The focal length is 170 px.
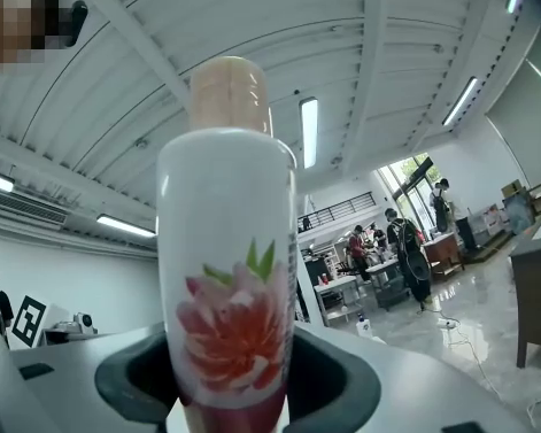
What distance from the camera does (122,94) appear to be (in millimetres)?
1027

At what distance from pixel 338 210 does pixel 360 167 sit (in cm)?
215.1

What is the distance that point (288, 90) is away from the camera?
5.743 feet

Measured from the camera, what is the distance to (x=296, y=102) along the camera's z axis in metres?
1.939

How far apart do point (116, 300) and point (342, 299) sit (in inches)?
178.28

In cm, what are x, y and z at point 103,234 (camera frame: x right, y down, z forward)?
(-346.9, 30.7, 260.4)

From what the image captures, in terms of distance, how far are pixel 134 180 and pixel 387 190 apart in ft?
21.995

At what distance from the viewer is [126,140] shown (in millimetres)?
1414

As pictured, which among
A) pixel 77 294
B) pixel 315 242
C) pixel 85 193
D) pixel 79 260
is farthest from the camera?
pixel 315 242

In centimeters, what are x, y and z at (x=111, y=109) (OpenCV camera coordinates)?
(-138.2, -105.6, 106.9)

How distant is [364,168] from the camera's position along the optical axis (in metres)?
3.650

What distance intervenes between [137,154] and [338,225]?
539.8 centimetres

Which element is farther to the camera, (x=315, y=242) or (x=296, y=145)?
(x=315, y=242)

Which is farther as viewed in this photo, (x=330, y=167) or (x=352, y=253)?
(x=352, y=253)

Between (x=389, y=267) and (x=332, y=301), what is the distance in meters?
1.256

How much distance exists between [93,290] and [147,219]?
177.6cm

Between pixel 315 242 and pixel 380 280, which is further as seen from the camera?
pixel 315 242

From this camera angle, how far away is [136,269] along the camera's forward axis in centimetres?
321.0

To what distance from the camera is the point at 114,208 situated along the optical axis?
2148 mm

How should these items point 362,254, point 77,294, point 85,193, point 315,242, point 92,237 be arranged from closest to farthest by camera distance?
1. point 85,193
2. point 77,294
3. point 92,237
4. point 362,254
5. point 315,242

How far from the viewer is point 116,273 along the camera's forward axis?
2645 mm

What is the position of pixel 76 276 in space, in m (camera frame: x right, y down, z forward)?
(-3.382, 0.991, 1.765)

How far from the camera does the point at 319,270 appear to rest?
3399 mm
